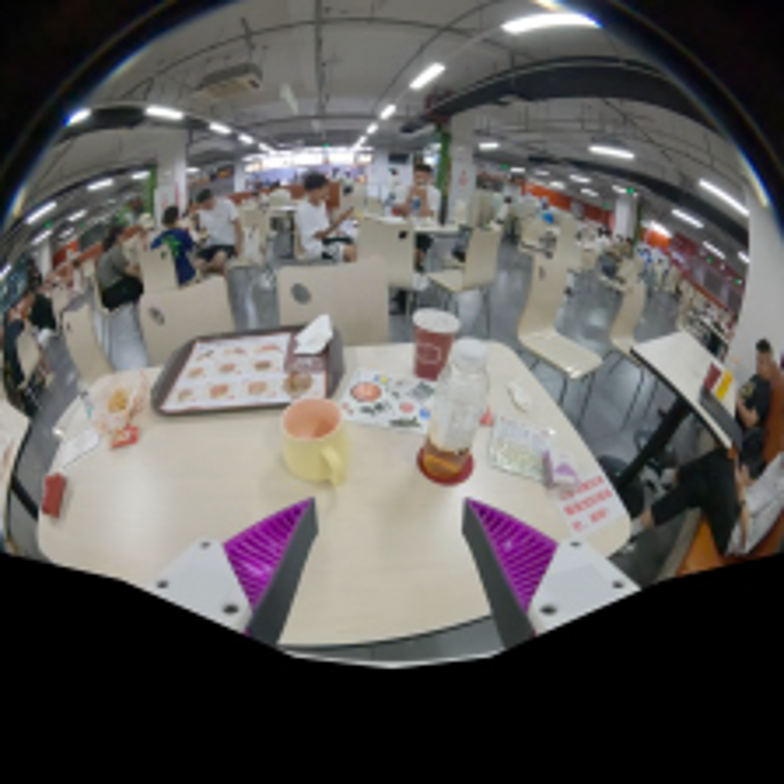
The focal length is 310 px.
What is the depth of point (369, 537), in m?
0.36
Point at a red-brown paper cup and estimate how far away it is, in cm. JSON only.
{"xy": [435, 330], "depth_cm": 54.5}
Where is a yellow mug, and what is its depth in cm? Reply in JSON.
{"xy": [320, 446], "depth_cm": 37.5}
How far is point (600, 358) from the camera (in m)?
1.40
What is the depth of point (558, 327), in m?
2.74
